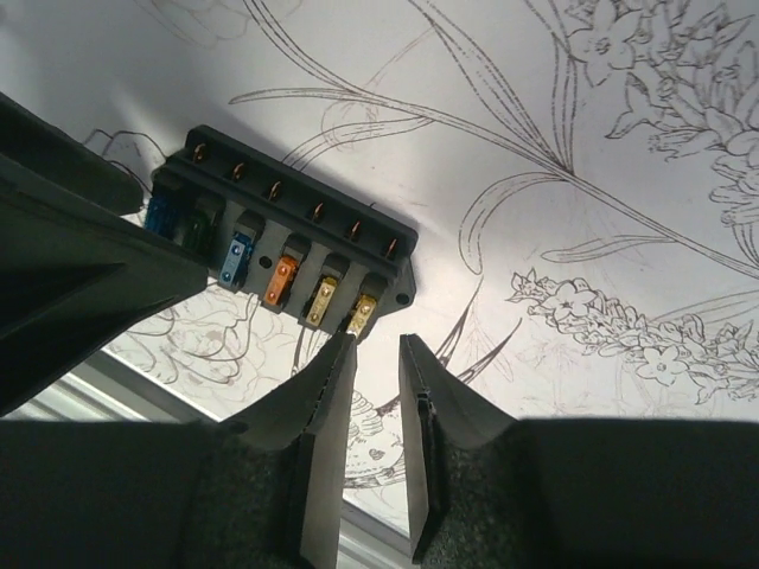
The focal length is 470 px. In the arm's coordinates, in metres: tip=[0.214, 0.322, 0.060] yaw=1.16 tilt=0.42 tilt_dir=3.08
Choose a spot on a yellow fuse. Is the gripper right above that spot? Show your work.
Yellow fuse: pixel (327, 285)
Where the gripper would land: (376, 309)
Offset right in the image ≈ -0.017 m
Offset up in the image ≈ 0.010 m
Image right, in the arm's axes = (cos(yaw), sin(yaw)) = (cos(1.16), sin(1.16)) = (0.399, 0.917)
Image up, in the arm's axes = (-sin(yaw), cos(yaw)) = (-0.917, 0.399)
Move = offset right · image right + offset up · image up = -0.017 · (0.399, 0.917) + 0.010 · (-0.917, 0.399) = (-0.016, -0.012) m
Target = tip + move = (0.214, 0.322) + (-0.016, -0.012) = (0.198, 0.310) m
Length of the move = √((-0.016)² + (-0.012)²) = 0.02000 m
Lined up (within 0.02 m)? 0.02000 ≥ 0.02, so no
